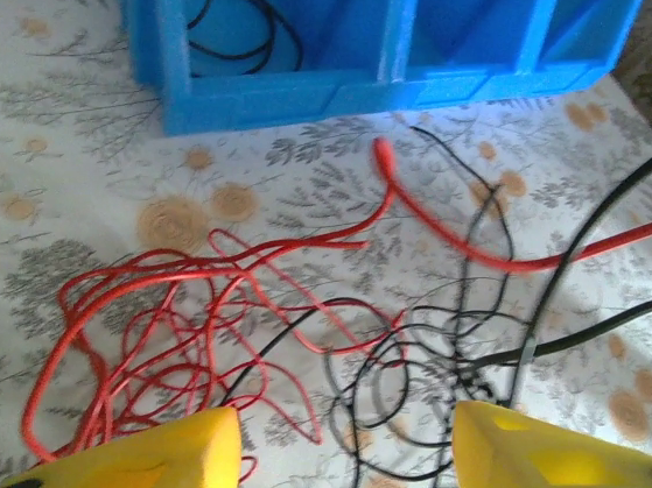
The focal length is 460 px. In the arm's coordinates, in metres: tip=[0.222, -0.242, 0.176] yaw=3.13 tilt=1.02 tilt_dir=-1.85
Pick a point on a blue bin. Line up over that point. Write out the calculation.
Blue bin: pixel (390, 44)
Where the gripper would land: (217, 476)
Gap right in the image: about 0.066 m
Gap up in the image: about 0.253 m
Image right, in the arm's axes = (cos(yaw), sin(yaw)) = (cos(3.13), sin(3.13)) = (-1.000, 0.012)
Image up, in the arm's axes = (-sin(yaw), cos(yaw)) = (-0.012, -1.000)
Move = gap right * image right + gap up * image up = 0.066 * (-1.000, 0.012) + 0.253 * (-0.012, -1.000) = (-0.069, -0.252) m
New position = tip + move = (0.222, -0.242) + (-0.069, -0.252) = (0.153, -0.494) m
Length of the move = sqrt((-0.069)^2 + (-0.252)^2) = 0.261 m
Lined up before the move (within 0.02 m)? 0.261 >= 0.02, so no
